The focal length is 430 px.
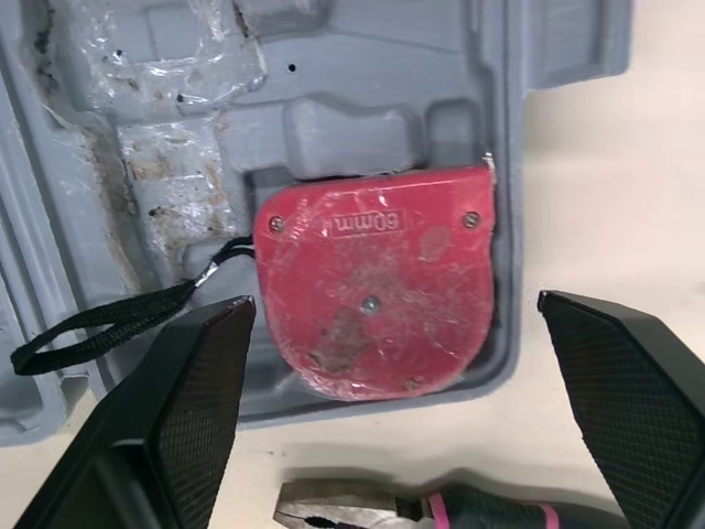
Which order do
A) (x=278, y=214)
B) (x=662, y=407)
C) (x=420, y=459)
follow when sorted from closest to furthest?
(x=662, y=407)
(x=278, y=214)
(x=420, y=459)

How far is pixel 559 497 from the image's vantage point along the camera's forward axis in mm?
156

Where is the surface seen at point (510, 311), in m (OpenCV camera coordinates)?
(0.042, 0.012, 0.115)

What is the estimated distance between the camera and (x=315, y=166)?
10.8 centimetres

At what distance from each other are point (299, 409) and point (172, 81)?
0.311 ft

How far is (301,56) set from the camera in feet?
0.348

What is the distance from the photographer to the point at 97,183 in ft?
0.366

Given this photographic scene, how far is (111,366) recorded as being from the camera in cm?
12.0

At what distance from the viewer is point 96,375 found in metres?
0.118

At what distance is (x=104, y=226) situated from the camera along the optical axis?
0.115m

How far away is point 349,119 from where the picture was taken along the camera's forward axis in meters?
0.106

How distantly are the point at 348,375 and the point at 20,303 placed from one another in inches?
3.55

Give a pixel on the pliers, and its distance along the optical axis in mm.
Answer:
[364, 510], 144 mm

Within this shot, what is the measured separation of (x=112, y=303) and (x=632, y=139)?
0.493 ft

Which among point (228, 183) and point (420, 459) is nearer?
point (228, 183)

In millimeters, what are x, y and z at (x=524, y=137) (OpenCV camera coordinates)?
(48, -37, 121)

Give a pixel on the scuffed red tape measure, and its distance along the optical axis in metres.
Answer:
(375,291), 0.108 metres

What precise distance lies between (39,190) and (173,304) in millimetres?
44

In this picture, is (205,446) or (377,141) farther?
(377,141)
